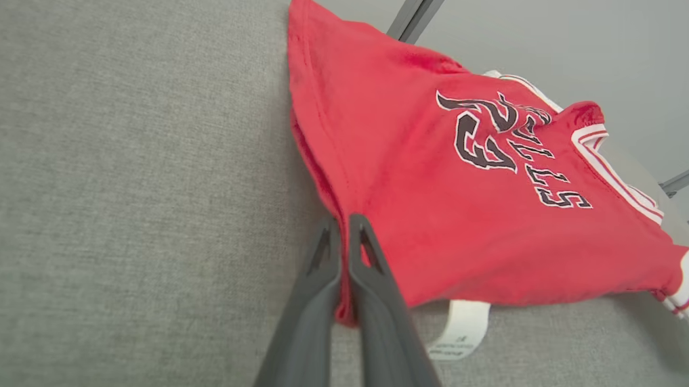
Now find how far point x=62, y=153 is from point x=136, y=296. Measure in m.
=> 0.07 meters
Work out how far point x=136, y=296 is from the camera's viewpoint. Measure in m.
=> 0.12 meters
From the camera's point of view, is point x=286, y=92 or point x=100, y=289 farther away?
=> Point x=286, y=92
